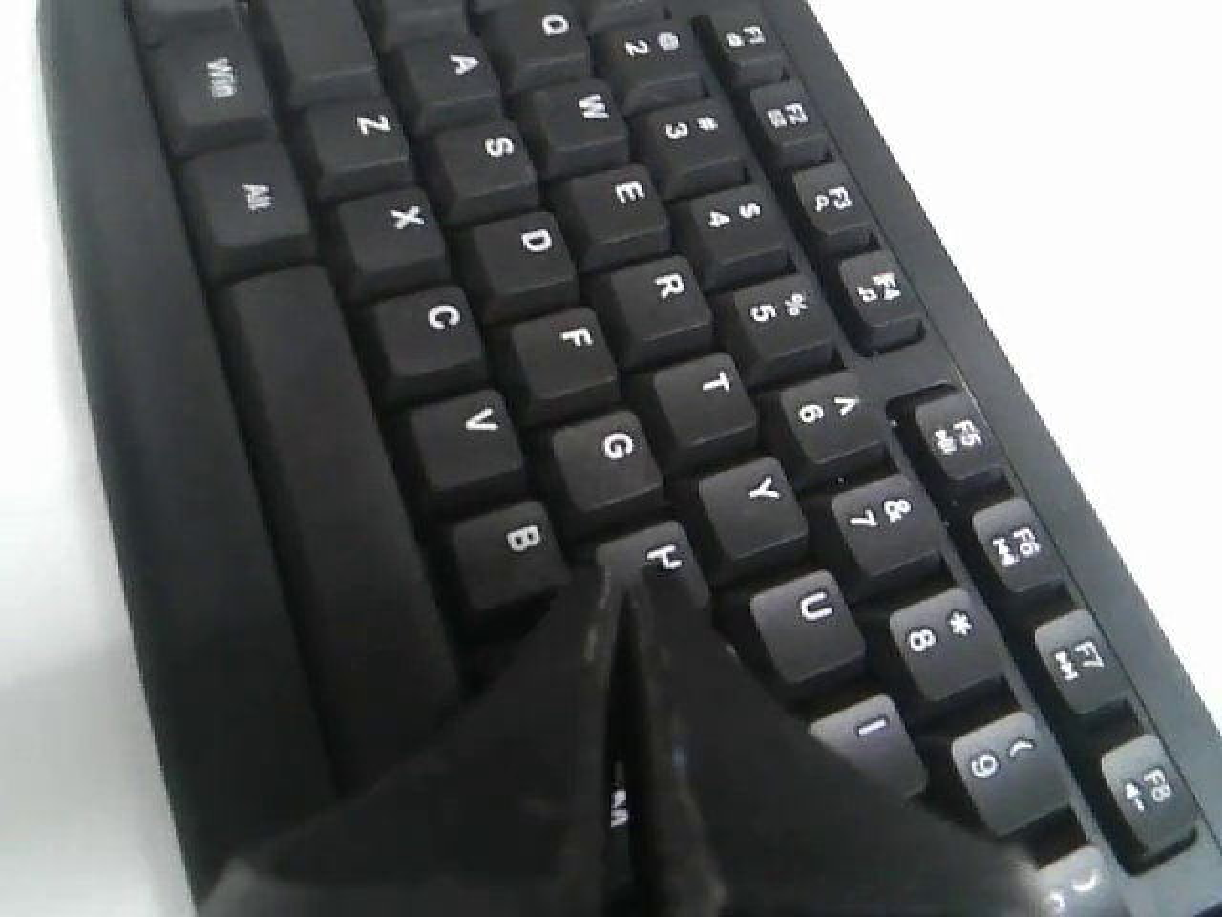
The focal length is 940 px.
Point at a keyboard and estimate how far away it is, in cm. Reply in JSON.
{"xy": [556, 287], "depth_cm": 15.4}
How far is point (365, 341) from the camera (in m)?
0.146
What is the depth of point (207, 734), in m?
0.125
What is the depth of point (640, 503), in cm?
14.2
